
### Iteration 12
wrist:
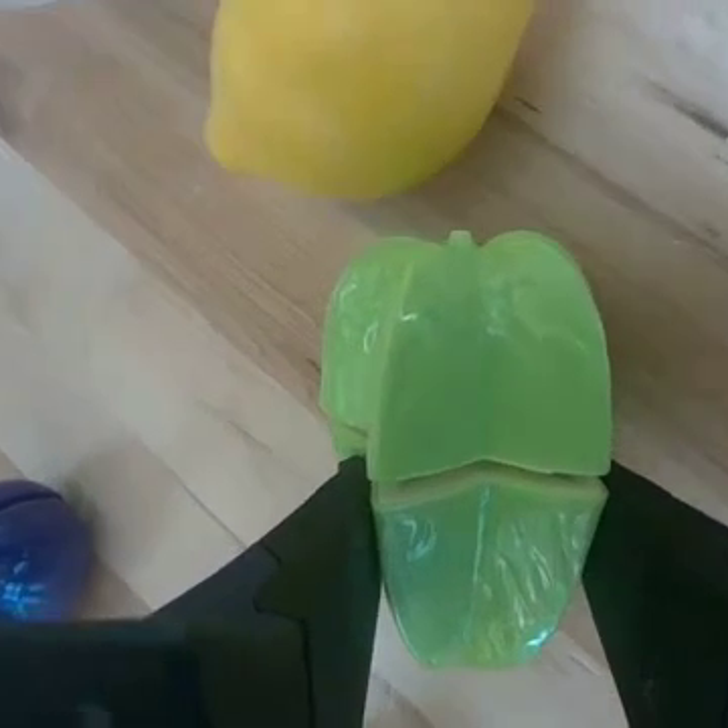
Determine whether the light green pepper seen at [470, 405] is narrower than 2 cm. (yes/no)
No


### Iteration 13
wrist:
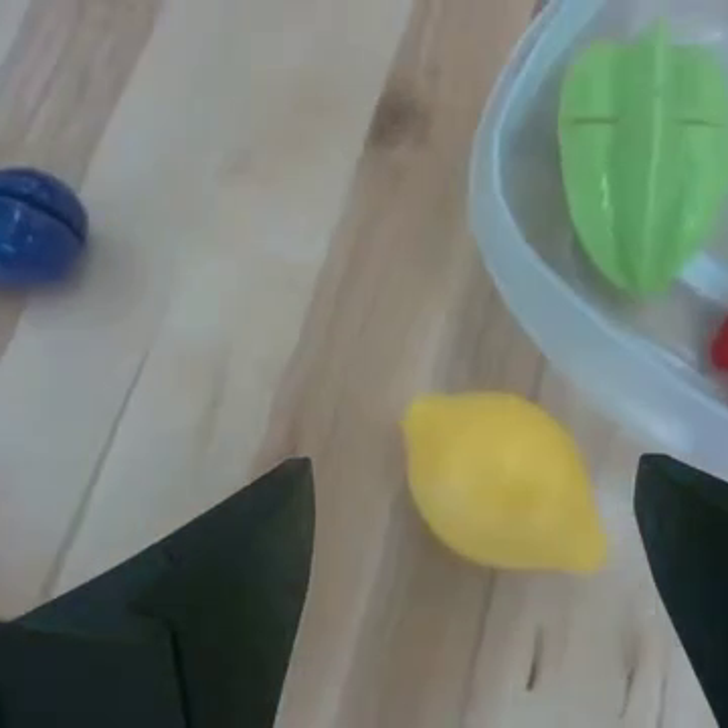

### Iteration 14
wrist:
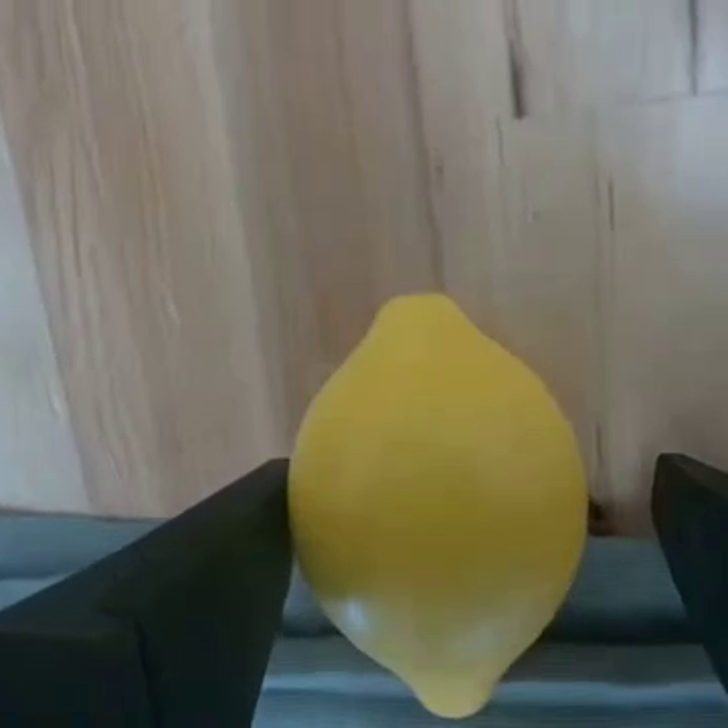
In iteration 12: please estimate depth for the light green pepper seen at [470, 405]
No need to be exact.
The camera sees the light green pepper seen at [470, 405] at a depth of 9 cm.

